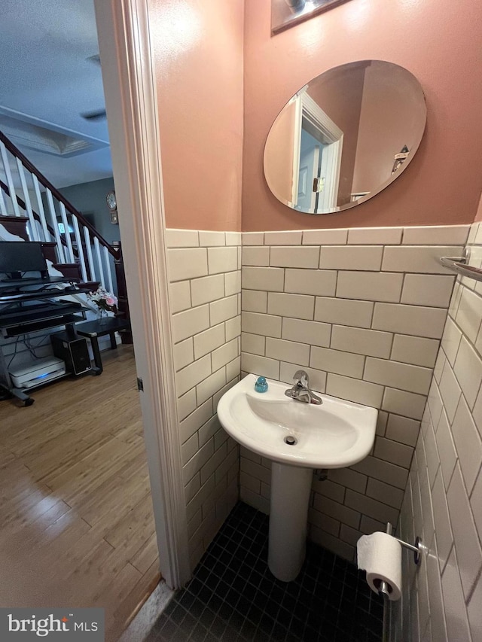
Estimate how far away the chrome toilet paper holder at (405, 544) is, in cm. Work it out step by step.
Opposite edges: (387, 523), (420, 559)
Real size: about 12.8 cm
Apparent size = sqrt((420 - 387)^2 + (559 - 523)^2) = 49 px
Focal length: about 260 px
Depth = focal length * real size / apparent size = 260 * 12.8 / 49 = 67.9 cm
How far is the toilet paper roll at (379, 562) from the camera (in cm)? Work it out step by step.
Opposite edges: (377, 532), (377, 594)
Real size: about 14.7 cm
Apparent size = 594 - 532 = 62 px
Depth = focal length * real size / apparent size = 260 * 14.7 / 62 = 61.6 cm
